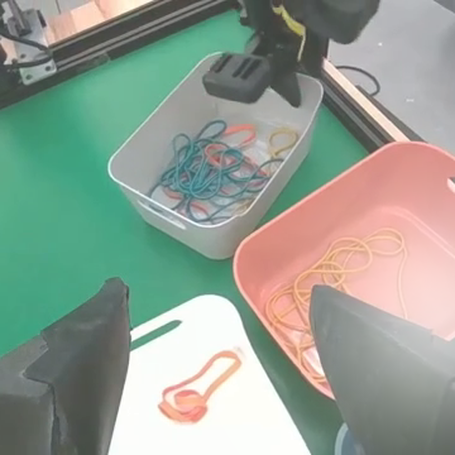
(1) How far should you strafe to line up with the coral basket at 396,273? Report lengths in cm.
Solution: Right by 18.0 cm.
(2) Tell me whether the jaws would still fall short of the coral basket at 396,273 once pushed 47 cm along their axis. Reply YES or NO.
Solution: NO.
